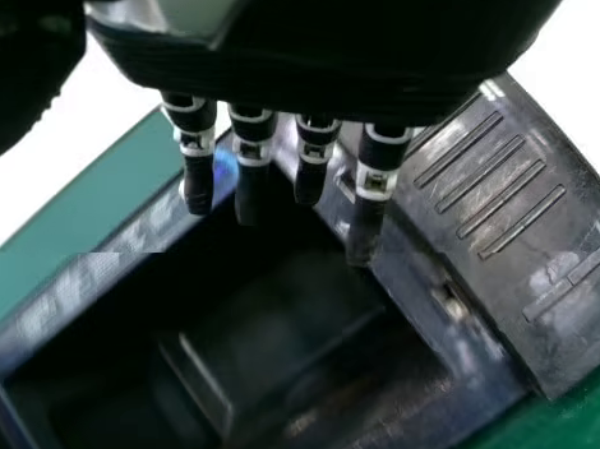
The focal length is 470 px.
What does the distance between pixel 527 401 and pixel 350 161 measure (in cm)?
18.7

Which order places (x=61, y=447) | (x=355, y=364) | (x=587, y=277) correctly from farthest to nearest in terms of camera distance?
1. (x=355, y=364)
2. (x=61, y=447)
3. (x=587, y=277)

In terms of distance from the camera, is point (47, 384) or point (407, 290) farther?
point (47, 384)

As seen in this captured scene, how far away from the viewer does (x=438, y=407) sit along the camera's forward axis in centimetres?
26.9

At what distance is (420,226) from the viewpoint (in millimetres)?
247

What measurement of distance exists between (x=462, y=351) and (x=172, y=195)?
0.212 metres

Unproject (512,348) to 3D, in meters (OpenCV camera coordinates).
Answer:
(0.118, 0.070, 0.240)

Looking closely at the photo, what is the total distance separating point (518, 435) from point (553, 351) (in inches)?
2.23

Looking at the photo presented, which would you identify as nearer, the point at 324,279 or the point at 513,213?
the point at 513,213

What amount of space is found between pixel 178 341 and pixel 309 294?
0.201m

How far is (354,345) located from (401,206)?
0.376 metres

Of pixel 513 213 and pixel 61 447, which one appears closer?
pixel 513 213

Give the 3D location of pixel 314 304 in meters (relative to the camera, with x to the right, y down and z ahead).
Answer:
(0.020, 0.105, 0.611)

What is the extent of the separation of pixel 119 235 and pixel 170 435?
1.079ft

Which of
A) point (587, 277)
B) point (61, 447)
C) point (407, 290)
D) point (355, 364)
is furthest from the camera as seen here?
point (355, 364)

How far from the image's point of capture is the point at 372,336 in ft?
1.904

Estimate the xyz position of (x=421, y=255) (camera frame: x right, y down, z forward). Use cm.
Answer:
(7.3, 1.9, 27.5)

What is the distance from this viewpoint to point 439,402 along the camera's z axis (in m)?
0.269

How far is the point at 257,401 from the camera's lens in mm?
618

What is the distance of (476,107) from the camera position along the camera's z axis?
0.241 meters

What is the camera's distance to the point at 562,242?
0.230 meters

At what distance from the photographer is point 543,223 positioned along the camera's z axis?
0.764 ft

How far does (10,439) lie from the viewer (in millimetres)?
319
